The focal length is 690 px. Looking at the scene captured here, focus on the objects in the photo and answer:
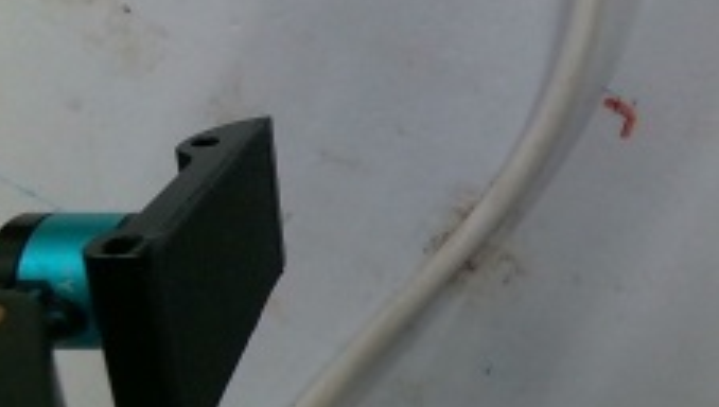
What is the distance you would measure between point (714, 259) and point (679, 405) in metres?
0.040

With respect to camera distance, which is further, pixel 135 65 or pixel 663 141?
pixel 135 65

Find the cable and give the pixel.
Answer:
(551,109)

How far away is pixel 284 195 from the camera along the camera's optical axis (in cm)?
19.7

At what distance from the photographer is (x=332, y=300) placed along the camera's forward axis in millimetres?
196

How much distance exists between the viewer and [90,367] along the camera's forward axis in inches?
8.49

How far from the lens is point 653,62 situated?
16.9 cm

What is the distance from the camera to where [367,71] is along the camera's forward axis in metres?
0.188

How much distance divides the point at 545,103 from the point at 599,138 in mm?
17

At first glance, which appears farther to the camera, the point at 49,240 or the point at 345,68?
the point at 345,68

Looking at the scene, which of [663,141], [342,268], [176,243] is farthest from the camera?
[342,268]

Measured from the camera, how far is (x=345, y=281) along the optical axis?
195 millimetres

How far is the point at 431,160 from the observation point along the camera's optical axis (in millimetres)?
186

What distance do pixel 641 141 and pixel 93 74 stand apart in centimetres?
15.5

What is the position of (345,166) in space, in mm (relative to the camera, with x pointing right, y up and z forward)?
(-3, 10, 192)

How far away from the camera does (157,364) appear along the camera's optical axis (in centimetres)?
7.9

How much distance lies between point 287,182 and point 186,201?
11.2cm

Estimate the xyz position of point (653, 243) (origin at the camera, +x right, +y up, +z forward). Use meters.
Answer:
(0.077, -0.011, 0.173)
